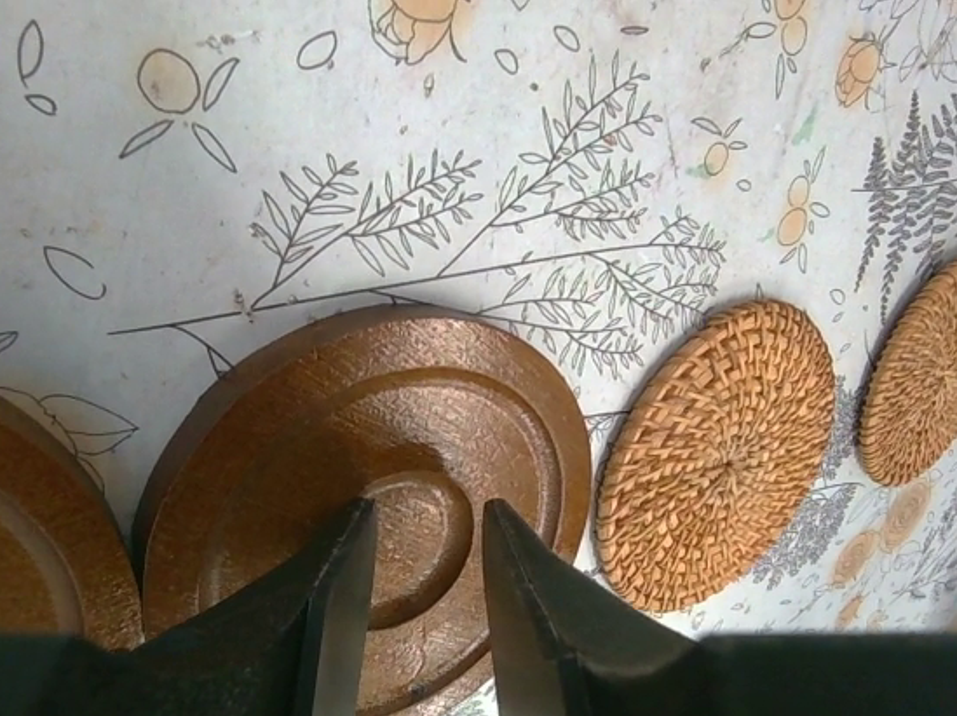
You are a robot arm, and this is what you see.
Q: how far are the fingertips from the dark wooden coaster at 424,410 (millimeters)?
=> Roughly 24 mm.
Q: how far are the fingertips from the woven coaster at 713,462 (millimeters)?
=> Roughly 108 mm.
